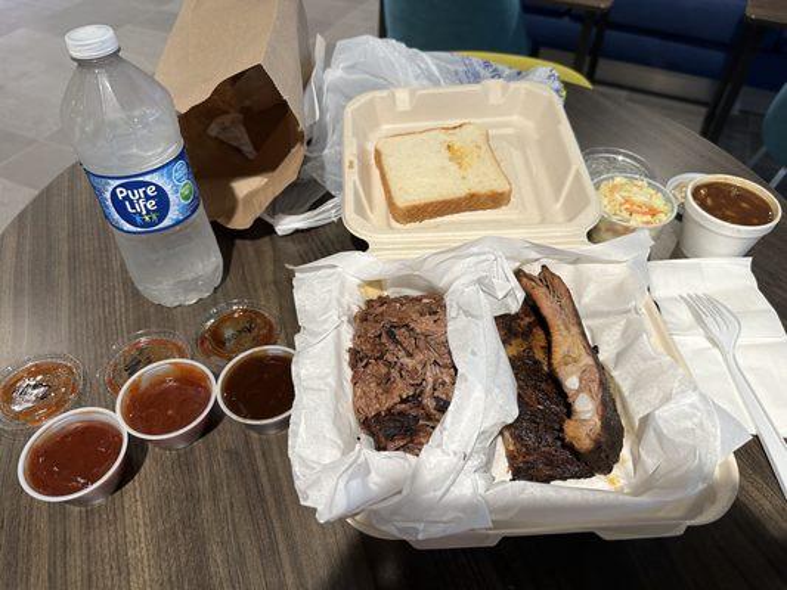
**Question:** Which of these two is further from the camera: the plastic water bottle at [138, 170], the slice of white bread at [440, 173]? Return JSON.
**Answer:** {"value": "slice of white bread"}

